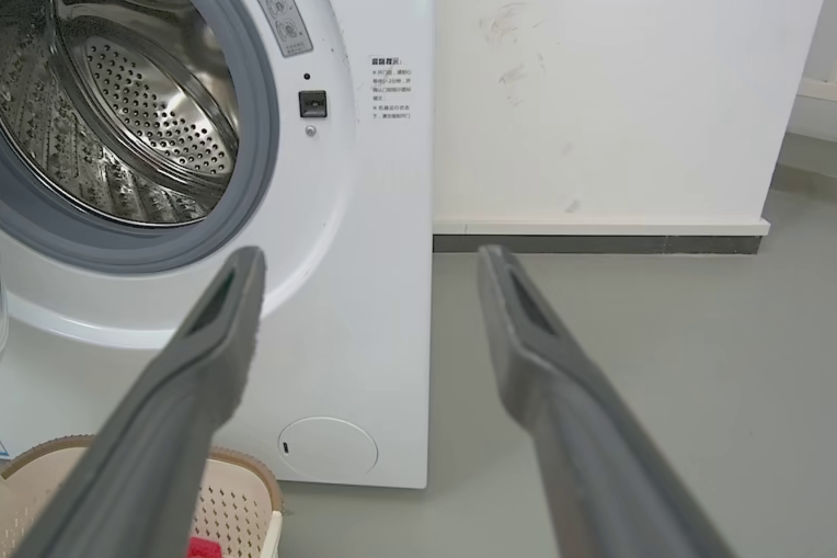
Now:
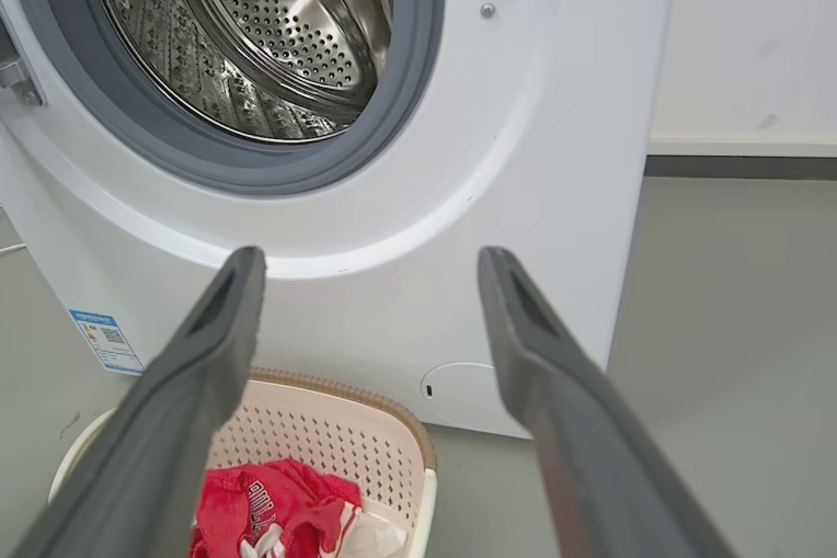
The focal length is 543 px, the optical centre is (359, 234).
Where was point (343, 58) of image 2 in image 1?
[216, 149]
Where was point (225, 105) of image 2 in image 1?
[101, 190]
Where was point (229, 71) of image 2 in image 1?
[107, 158]
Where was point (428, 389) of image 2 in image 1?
[285, 446]
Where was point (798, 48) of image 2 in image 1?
[589, 150]
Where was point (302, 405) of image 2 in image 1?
hidden
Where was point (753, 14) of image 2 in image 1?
[553, 123]
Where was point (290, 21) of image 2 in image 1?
[167, 115]
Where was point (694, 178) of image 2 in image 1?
[523, 253]
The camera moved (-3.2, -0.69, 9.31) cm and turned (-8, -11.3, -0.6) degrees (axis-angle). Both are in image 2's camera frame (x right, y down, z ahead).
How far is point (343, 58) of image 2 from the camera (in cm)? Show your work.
Same point in image 1: (216, 149)
Lens distortion: small
With the camera's turn undone = (216, 149) rotated by (8, 11.3, 0.6) degrees = (325, 72)
Shift in x = 325 - 343 = -18 px
Pixels from centre = 325 - 359 = -34 px
Depth = (focal length * move right - pixels from centre * move ahead) / shift = (543 * (-3.2) - (-34) * 9.31) / (-18) = (-1737.6 - (-316.54)) / (-18) = -1421.06 / (-18) = 78.9 cm
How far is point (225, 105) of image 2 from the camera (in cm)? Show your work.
Same point in image 1: (101, 190)
Lens distortion: small
With the camera's turn undone = (101, 190) rotated by (8, 11.3, 0.6) degrees = (220, 116)
Shift in y = 116 - 105 = 11 px
Pixels from centre = 116 - 234 = -118 px
Depth = (focal length * move down - pixels from centre * move ahead) / shift = (543 * (-0.69) - (-118) * 9.31) / 11 = (-374.67 - (-1098.58)) / 11 = 723.91 / 11 = 65.8 cm
